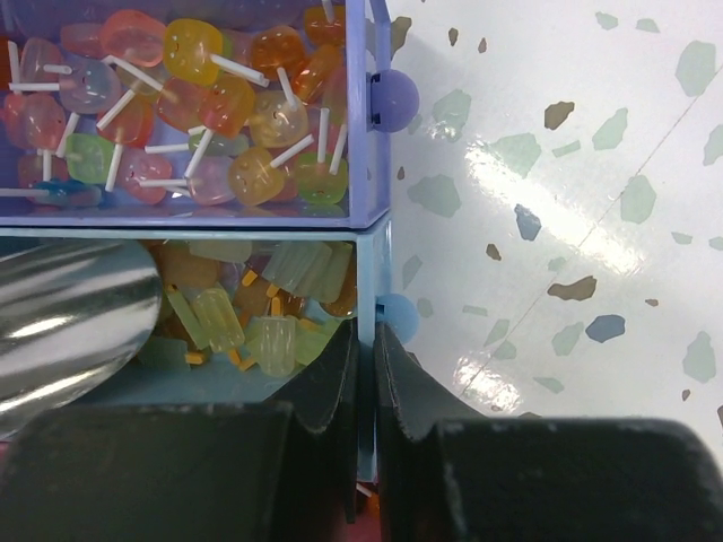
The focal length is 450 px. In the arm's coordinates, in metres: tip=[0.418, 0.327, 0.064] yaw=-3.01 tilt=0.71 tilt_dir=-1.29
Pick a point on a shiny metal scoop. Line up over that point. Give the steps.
Shiny metal scoop: pixel (79, 298)
Going straight down, the gripper lands at: (381, 299)
Gap right in the picture: about -0.098 m
Gap up in the picture: about 0.010 m
Picture right, in the arm's axes = (cos(yaw), sin(yaw)) = (cos(-3.01), sin(-3.01)) = (-0.991, -0.131)
Picture up, in the arm's axes = (-sin(yaw), cos(yaw)) = (0.131, -0.991)
Move = gap right * picture right + gap up * picture up = -0.098 * (-0.991, -0.131) + 0.010 * (0.131, -0.991) = (0.098, 0.003) m
New position = tip + move = (0.418, 0.327) + (0.098, 0.003) = (0.516, 0.330) m
Length of the move = sqrt(0.098^2 + 0.003^2) = 0.098 m
Lined up to begin with (within 0.02 m)? 0.098 >= 0.02, so no
